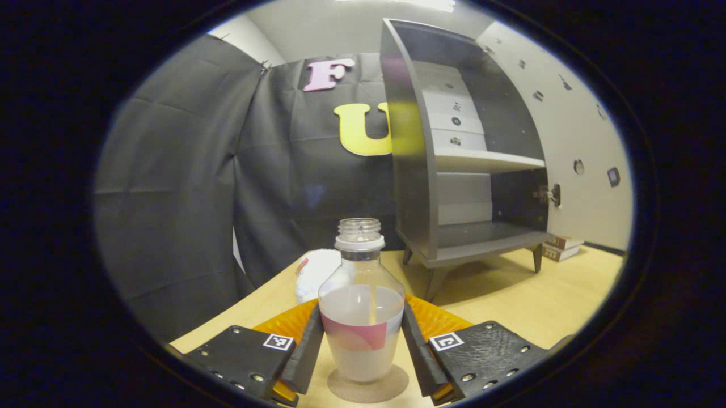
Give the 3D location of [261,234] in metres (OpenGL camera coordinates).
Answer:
(-0.464, -0.142, -0.738)

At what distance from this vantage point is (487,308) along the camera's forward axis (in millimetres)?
253

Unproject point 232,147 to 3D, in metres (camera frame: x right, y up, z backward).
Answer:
(-0.637, 0.332, -0.675)

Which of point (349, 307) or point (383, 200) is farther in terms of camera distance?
point (383, 200)

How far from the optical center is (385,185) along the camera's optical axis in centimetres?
73.1

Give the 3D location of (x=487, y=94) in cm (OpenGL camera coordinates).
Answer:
(47.1, 48.2, -42.3)

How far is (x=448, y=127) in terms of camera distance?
549 mm

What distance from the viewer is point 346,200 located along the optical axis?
750 mm

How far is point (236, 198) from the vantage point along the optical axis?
70.3 centimetres

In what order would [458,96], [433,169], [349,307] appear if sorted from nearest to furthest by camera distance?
[349,307]
[433,169]
[458,96]

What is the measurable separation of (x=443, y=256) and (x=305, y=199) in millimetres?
621

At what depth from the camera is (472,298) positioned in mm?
307

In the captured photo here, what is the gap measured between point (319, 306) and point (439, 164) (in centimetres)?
39.4

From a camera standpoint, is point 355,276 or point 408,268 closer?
point 355,276

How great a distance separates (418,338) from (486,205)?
0.628 m

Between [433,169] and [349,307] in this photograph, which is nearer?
[349,307]

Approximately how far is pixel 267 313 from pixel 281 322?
31.7cm

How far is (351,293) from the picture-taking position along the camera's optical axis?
0.098 metres

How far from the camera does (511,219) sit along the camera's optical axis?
0.433 meters

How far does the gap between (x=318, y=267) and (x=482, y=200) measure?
57.5 centimetres

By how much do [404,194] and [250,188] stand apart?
68.7 centimetres

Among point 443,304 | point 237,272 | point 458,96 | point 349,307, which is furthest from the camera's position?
point 237,272

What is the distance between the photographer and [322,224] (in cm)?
76.6
